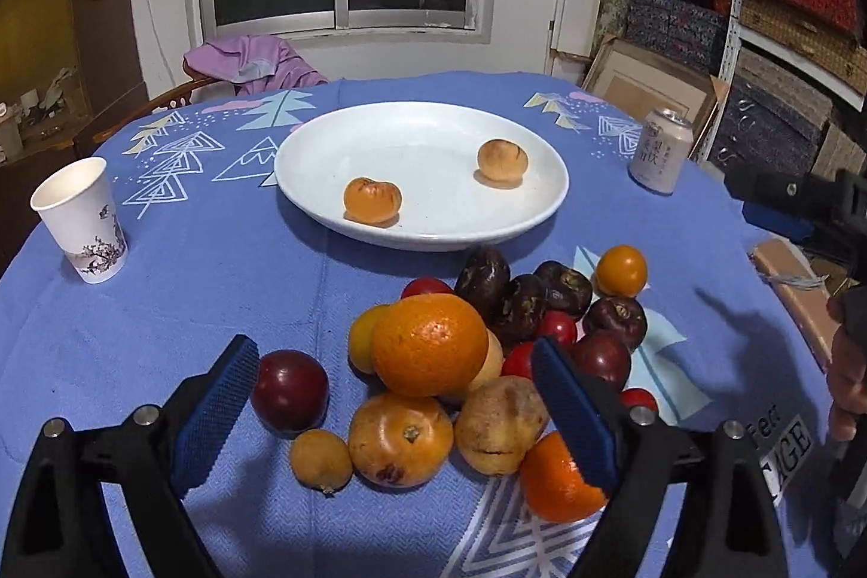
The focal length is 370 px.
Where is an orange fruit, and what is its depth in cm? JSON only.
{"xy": [373, 200], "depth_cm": 25.3}
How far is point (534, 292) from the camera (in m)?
0.187
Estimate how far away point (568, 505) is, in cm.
10.4
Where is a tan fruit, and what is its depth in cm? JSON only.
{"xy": [503, 161], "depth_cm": 30.3}
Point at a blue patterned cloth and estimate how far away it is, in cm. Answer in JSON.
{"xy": [161, 302], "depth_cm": 21.9}
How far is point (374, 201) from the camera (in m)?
0.253
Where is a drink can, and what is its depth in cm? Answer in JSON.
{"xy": [660, 152], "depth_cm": 32.0}
